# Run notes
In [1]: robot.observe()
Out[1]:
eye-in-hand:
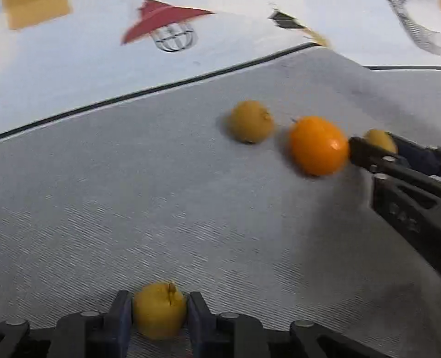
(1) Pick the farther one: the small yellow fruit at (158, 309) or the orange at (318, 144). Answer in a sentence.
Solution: The orange, it's more distant.
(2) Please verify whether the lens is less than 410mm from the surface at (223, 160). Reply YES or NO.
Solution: YES
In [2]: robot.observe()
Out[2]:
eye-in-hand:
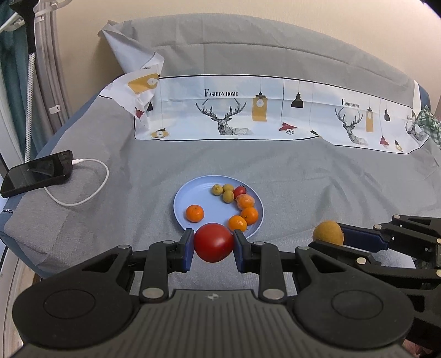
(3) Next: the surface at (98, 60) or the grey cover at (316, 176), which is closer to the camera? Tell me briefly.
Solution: the grey cover at (316, 176)
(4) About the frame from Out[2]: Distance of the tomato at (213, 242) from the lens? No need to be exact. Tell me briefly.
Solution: Roughly 128mm from the viewpoint.
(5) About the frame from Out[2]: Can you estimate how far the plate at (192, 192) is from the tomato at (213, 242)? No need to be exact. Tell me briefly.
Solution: Around 356mm, point to point.
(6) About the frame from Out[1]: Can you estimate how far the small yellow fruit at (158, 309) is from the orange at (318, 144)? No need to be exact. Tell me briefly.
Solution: Roughly 135mm.
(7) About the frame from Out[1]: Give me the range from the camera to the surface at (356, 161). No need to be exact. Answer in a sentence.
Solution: It's 219mm away.
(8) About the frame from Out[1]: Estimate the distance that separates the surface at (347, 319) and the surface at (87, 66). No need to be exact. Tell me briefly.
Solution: Around 243mm.
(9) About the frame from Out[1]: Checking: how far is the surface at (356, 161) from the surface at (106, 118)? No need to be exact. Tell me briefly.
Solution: roughly 168mm
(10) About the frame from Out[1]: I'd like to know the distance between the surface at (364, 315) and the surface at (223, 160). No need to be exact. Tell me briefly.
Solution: Looks like 124mm.
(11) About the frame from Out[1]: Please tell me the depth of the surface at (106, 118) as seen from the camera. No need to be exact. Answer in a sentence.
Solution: It's roughly 212mm from the lens.
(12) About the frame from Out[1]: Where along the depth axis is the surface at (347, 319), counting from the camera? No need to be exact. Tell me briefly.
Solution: Roughly 167mm from the viewpoint.
